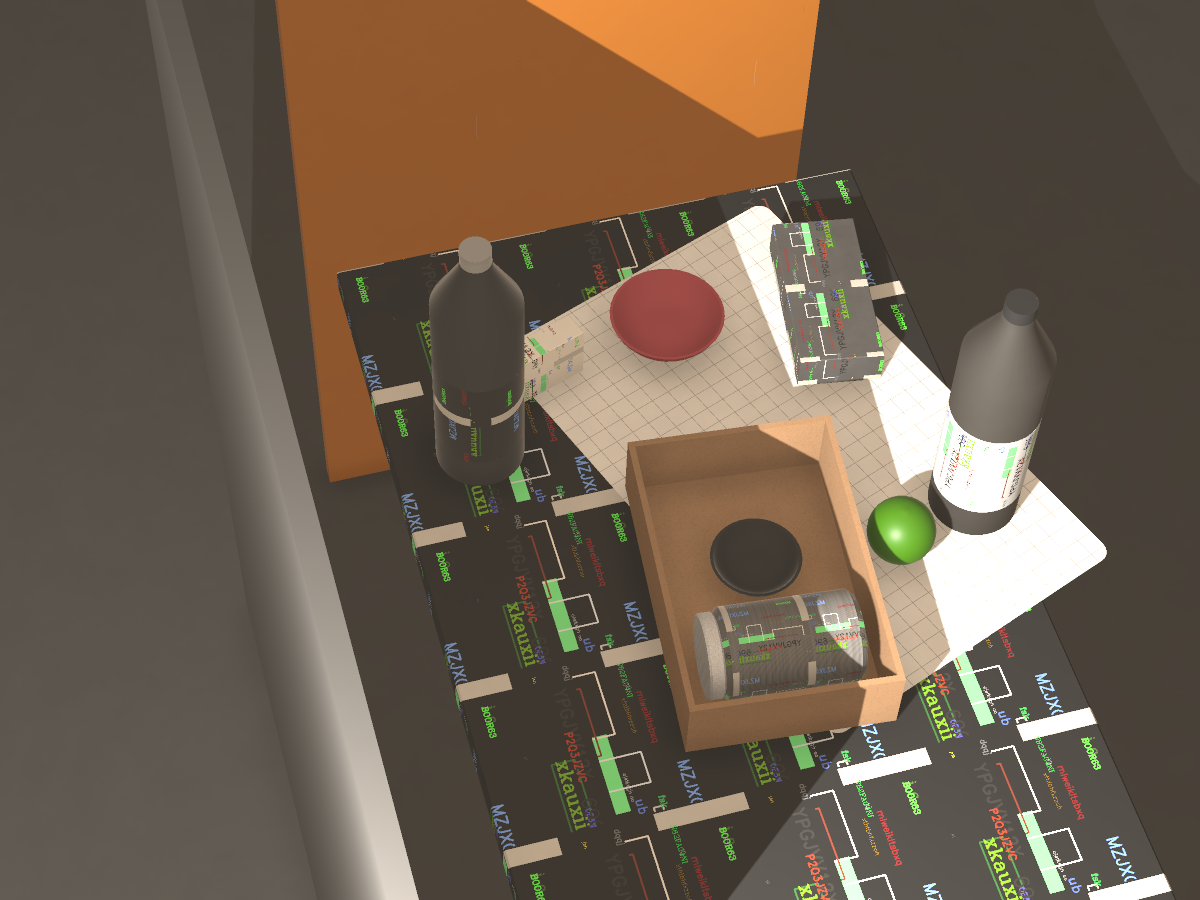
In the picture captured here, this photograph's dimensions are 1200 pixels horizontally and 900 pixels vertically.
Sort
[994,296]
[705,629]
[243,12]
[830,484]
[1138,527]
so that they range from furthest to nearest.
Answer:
[243,12] > [994,296] > [1138,527] > [830,484] > [705,629]

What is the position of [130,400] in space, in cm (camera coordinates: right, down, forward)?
(-61.0, -6.4, 333.4)

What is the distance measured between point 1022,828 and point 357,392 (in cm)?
113.1

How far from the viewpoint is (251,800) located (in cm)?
300.6

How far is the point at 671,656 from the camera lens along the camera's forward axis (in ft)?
7.769

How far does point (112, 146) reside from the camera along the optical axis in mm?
3585

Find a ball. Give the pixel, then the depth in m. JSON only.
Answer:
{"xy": [901, 530], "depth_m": 2.435}

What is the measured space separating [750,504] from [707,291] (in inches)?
9.88

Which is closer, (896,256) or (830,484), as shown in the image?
(830,484)

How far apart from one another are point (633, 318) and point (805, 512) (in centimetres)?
28.8

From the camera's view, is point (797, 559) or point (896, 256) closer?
point (797, 559)

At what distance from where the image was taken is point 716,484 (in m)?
2.530

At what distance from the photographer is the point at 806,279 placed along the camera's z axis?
2634 millimetres

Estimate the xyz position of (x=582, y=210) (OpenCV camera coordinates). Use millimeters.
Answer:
(-20, -277, 2969)

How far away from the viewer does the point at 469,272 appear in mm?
2302

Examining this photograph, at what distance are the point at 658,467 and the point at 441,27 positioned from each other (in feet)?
1.744

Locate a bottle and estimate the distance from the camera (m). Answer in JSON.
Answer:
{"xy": [478, 368], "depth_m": 2.370}

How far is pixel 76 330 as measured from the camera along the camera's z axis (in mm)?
3398

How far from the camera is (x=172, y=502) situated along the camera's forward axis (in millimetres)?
3244
